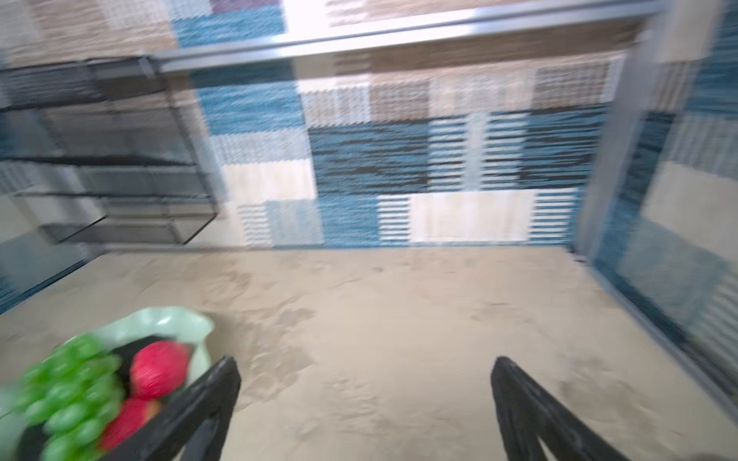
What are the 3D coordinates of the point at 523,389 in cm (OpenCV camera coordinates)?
(4.7, 4.5, 7.7)

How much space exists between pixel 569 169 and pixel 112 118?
96.0cm

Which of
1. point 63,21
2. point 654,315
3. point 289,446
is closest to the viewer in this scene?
point 289,446

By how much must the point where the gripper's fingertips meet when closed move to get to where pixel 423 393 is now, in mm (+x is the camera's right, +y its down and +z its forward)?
(71, 135, 215)

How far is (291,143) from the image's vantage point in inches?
21.88

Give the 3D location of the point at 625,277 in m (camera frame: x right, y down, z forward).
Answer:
(0.466, 0.084, 0.462)

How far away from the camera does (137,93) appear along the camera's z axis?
50.2 centimetres

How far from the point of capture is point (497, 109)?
0.48 metres

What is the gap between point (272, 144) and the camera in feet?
1.84

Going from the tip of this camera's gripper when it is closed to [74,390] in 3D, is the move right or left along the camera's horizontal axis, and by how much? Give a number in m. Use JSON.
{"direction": "left", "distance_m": 0.280}

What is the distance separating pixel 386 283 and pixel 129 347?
0.38 m

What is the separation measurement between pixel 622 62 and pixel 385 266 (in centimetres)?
51.3

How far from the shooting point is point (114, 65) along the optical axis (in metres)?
0.47

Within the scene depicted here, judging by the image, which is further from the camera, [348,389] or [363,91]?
[363,91]

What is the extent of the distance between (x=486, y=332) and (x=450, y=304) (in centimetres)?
6.8

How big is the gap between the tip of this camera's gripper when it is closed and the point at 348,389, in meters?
0.27

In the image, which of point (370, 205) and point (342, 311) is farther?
point (370, 205)

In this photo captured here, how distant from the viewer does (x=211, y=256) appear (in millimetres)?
625

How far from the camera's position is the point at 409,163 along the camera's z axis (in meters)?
0.54

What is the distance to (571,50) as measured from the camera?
16.77 inches

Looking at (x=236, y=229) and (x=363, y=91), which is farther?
(x=236, y=229)

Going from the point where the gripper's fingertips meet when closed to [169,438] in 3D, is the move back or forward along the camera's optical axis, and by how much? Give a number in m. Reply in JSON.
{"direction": "back", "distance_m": 0.031}

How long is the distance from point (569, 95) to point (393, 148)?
319mm

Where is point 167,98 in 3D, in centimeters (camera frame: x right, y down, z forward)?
(-40.4, -24.6, 52.9)

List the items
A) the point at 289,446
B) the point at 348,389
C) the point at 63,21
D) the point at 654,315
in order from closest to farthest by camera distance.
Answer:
the point at 289,446 → the point at 348,389 → the point at 654,315 → the point at 63,21

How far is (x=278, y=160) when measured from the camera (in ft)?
1.89

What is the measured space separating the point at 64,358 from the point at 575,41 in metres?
0.79
